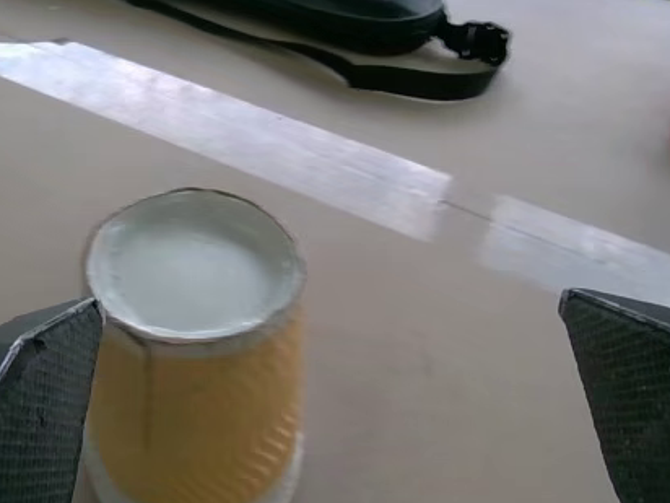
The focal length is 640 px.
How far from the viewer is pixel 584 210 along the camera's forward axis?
32.9 cm

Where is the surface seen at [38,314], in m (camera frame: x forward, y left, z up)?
(0.085, 0.041, -0.009)

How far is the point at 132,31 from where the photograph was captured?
0.407 m

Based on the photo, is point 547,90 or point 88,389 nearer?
point 88,389

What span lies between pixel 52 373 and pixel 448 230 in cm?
24.3

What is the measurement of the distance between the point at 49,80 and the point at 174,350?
27.7cm

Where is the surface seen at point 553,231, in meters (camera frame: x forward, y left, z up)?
(0.314, -0.103, 0.009)

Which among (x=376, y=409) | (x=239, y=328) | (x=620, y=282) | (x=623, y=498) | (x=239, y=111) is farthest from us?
(x=239, y=111)

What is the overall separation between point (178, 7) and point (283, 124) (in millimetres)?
159

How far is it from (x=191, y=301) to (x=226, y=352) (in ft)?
0.047

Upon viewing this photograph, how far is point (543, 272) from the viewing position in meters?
0.292

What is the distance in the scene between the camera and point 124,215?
15.9cm

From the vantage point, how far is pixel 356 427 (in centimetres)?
22.1

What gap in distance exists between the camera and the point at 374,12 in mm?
419

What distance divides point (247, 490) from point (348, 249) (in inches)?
5.18

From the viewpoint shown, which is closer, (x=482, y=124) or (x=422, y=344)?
(x=422, y=344)

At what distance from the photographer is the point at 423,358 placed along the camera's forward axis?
246 millimetres

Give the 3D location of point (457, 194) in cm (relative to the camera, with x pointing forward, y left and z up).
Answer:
(32.7, -6.1, 2.8)

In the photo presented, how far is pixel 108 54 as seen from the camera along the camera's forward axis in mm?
381

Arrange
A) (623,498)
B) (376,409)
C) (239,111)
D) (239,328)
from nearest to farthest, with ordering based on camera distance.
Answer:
(623,498) < (239,328) < (376,409) < (239,111)

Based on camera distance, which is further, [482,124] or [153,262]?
[482,124]

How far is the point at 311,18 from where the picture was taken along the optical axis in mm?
420

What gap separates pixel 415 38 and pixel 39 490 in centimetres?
40.2
